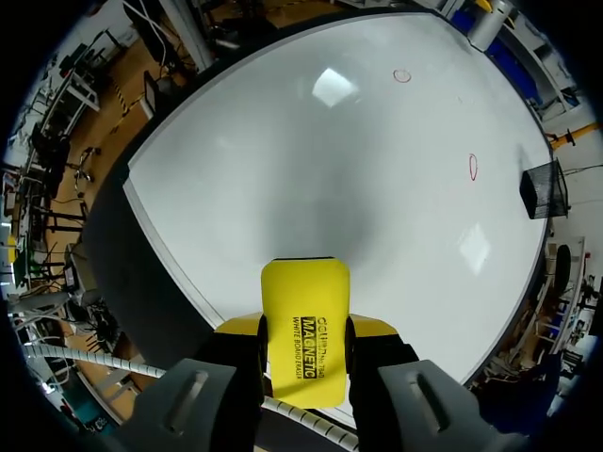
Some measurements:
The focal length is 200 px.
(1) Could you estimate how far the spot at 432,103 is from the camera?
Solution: 0.186 meters
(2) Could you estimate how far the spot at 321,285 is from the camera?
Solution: 0.096 meters
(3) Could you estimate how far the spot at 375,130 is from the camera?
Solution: 0.183 meters
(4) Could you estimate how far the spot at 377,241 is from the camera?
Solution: 0.178 meters
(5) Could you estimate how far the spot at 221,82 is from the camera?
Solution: 0.183 meters
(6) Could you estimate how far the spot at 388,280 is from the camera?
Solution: 0.176 meters
